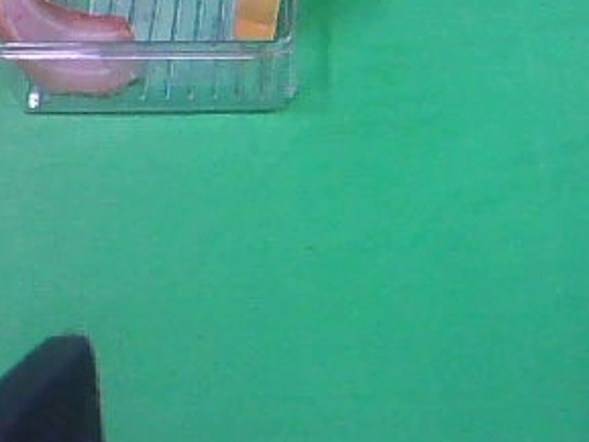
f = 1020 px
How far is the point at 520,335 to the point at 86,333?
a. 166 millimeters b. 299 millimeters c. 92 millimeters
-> a. 166 millimeters
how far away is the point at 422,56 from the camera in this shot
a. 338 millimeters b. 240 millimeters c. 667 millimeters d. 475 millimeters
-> d. 475 millimeters
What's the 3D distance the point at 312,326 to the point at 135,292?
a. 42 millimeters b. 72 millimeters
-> b. 72 millimeters
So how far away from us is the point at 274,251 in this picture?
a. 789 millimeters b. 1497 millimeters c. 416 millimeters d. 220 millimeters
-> c. 416 millimeters
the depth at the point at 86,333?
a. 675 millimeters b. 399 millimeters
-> b. 399 millimeters
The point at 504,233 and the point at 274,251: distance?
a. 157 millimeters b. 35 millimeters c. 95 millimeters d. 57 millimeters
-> c. 95 millimeters
